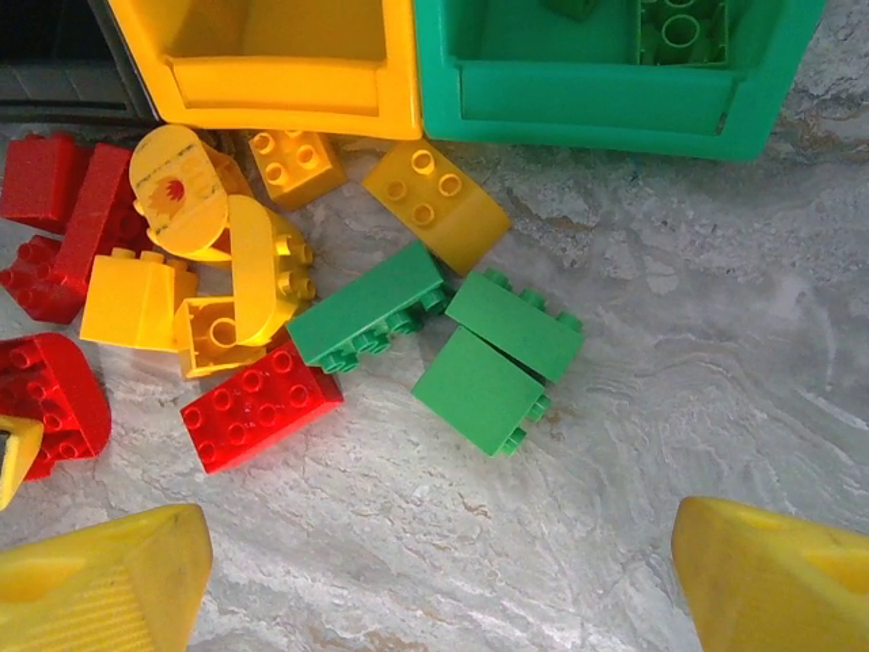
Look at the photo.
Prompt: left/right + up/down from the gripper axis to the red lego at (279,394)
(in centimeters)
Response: left 6.7 cm, down 5.0 cm

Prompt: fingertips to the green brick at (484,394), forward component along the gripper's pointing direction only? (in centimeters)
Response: approximately 9.2 cm

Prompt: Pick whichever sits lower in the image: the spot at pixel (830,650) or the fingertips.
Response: the spot at pixel (830,650)

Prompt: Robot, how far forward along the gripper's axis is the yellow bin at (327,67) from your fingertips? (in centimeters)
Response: approximately 15.6 cm

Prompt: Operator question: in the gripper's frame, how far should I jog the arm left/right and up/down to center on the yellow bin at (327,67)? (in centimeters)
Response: left 4.2 cm, up 7.6 cm

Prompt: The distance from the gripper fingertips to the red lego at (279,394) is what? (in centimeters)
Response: approximately 14.7 cm

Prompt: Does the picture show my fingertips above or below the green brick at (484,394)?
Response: below

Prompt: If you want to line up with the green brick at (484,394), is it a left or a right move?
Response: right

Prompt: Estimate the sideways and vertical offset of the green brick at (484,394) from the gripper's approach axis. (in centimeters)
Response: right 1.6 cm, down 3.1 cm

